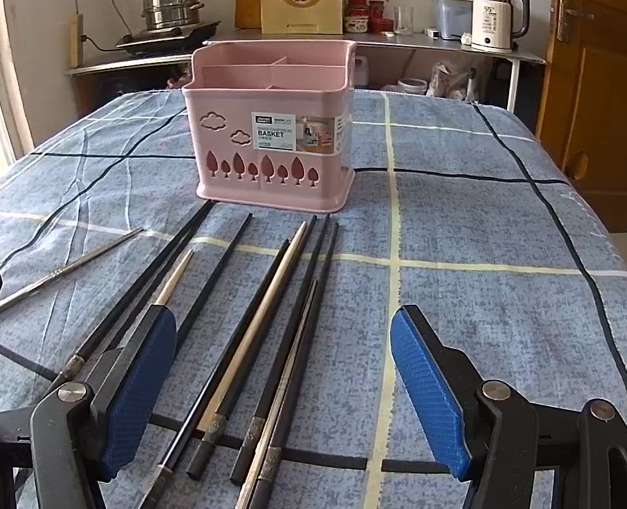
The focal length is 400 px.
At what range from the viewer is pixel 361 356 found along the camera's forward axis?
0.225 meters

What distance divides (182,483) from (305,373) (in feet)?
0.298

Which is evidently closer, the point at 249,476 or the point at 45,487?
the point at 45,487

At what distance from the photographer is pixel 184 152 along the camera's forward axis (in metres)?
0.454

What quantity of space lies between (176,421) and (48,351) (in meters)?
0.107

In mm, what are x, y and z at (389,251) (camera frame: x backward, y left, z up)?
(-302, -59, 1)

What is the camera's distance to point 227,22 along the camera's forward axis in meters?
1.531

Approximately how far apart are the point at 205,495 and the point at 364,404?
0.093m

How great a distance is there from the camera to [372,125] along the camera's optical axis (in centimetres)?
52.3

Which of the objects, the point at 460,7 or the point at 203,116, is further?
the point at 460,7

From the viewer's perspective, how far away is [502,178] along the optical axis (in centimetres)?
39.2

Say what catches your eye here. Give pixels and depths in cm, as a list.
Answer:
- blue checked table (476, 270): 27.8 cm

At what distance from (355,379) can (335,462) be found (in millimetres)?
51

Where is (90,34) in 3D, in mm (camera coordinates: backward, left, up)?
(-1318, 964, 945)

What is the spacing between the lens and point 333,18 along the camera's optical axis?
127.0cm

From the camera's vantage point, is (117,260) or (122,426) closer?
(122,426)

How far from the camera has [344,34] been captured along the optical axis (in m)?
1.308

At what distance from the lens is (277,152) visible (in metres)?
0.329
